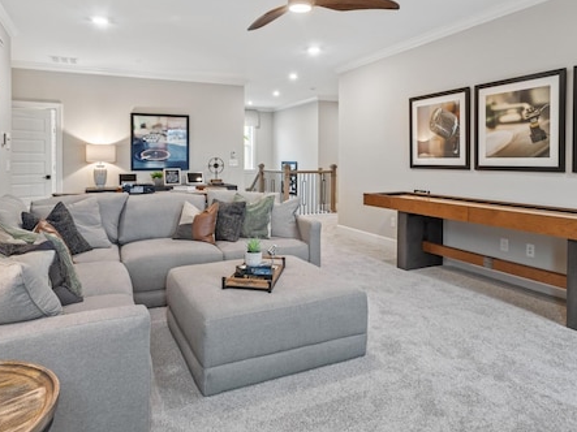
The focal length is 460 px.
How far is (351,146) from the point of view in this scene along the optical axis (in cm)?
657

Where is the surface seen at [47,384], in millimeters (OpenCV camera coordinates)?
(-643, 451, 1234)

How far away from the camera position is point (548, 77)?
12.3ft

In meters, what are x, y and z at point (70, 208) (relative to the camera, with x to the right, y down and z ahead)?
(-1.81, -0.06, 3.82)

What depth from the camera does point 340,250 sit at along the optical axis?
575 cm

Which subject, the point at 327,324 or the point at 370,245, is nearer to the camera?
the point at 327,324

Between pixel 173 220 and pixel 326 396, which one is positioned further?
pixel 173 220

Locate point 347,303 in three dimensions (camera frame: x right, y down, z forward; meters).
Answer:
(0.32, 0.48, 2.51)

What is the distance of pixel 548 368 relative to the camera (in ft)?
8.22

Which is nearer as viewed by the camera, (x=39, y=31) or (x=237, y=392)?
(x=237, y=392)

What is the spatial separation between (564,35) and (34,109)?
6527mm

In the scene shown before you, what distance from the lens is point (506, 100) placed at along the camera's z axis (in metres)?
4.18

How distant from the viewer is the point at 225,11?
433cm

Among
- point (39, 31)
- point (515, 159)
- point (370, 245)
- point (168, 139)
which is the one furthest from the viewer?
point (168, 139)

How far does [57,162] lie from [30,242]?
483cm

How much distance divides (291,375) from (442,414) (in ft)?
2.51

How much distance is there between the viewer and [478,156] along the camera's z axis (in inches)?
178

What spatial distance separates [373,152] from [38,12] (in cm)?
410

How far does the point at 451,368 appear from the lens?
8.23 feet

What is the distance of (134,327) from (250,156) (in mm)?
10719

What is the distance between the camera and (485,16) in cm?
429

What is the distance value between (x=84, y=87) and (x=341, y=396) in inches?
248

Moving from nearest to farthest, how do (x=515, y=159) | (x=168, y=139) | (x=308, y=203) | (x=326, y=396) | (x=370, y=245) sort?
(x=326, y=396) < (x=515, y=159) < (x=370, y=245) < (x=168, y=139) < (x=308, y=203)
